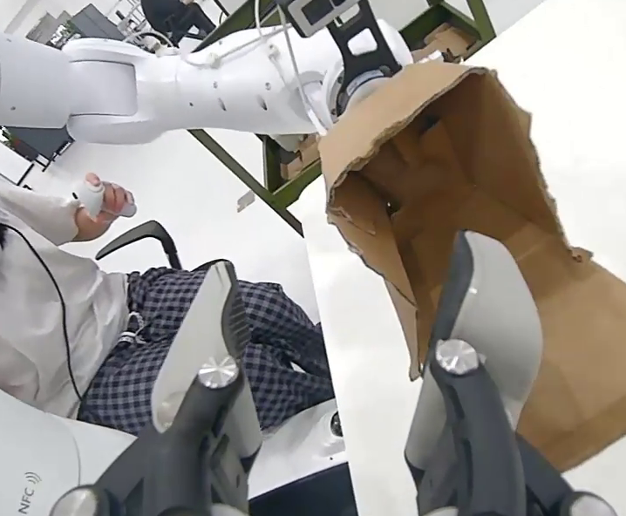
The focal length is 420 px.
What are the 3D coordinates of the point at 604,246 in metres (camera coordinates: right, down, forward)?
(0.257, -0.010, 0.344)

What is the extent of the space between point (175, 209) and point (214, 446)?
293.7 centimetres

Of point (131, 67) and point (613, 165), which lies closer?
point (613, 165)

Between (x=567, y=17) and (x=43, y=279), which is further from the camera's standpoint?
(x=43, y=279)

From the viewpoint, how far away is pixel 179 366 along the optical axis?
0.290 feet

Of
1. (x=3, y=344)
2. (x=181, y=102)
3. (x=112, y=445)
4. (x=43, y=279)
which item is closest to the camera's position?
(x=112, y=445)

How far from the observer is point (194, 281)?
89.8 cm

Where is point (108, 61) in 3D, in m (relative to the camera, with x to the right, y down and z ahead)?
(-0.216, -0.205, 0.449)

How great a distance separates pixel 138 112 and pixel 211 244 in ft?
6.118

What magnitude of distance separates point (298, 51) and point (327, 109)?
65 mm

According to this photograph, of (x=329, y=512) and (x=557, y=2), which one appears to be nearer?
(x=557, y=2)

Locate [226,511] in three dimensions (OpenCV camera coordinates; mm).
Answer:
(-14, 39, 64)

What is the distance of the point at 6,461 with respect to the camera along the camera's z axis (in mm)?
281

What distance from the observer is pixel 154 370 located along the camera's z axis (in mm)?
793

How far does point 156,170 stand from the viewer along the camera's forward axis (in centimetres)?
351.6

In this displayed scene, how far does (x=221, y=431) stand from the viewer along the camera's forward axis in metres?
0.077

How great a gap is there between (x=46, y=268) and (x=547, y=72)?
2.866 feet

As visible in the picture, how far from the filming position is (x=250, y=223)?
2152 mm

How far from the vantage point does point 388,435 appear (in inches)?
15.56

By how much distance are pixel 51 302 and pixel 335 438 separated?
0.562m

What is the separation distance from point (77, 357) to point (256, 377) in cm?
32.9

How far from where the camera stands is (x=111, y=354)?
837 millimetres

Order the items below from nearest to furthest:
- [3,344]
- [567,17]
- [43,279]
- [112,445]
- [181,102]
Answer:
[112,445]
[181,102]
[567,17]
[3,344]
[43,279]
